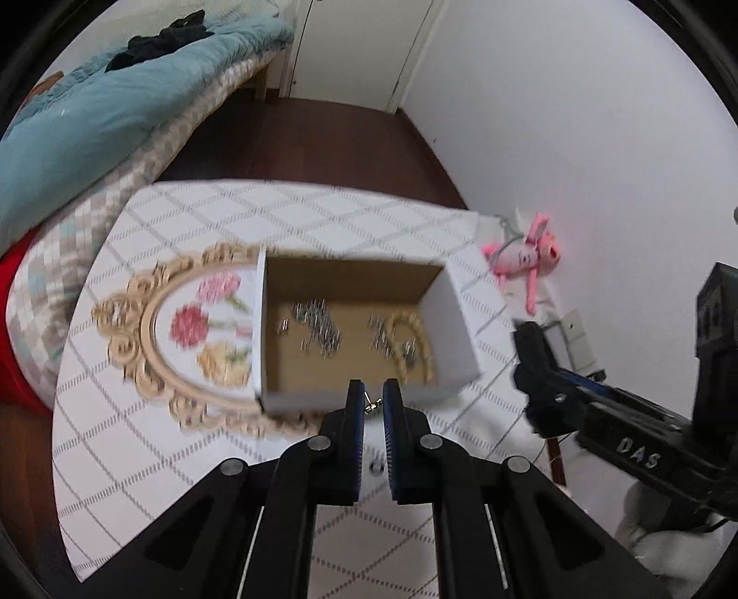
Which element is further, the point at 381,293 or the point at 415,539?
the point at 381,293

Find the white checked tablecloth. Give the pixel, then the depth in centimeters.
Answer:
[184, 460], 17.3 centimeters

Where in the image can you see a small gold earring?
[372,404]

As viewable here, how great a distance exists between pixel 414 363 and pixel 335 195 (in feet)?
0.881

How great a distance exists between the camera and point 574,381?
0.133 metres

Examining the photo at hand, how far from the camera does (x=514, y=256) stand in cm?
77.5

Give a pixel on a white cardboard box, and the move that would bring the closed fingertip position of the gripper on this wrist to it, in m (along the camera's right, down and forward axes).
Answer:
(456, 314), offset (0.078, -0.034, 0.125)

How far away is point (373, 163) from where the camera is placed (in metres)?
1.325

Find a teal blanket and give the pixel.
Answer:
[92,115]

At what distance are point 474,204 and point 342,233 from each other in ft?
3.305

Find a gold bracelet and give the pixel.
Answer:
[420, 335]

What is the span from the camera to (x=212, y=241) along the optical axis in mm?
289

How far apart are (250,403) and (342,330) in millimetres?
114

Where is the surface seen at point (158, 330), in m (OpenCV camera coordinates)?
(-0.209, 0.017, 0.219)

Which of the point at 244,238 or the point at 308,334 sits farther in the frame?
the point at 244,238

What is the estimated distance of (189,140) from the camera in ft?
3.445

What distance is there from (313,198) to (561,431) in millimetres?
390

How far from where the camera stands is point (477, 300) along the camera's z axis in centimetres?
36.4

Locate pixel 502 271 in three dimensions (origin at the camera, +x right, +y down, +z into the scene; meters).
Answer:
(0.409, -0.132, 0.815)

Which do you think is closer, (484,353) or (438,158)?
(484,353)

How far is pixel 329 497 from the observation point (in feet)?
0.208

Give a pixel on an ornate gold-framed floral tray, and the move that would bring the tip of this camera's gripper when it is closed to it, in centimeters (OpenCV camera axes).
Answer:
[152,332], offset (-21.4, -1.6, 8.6)

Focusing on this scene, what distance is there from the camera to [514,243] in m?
0.787
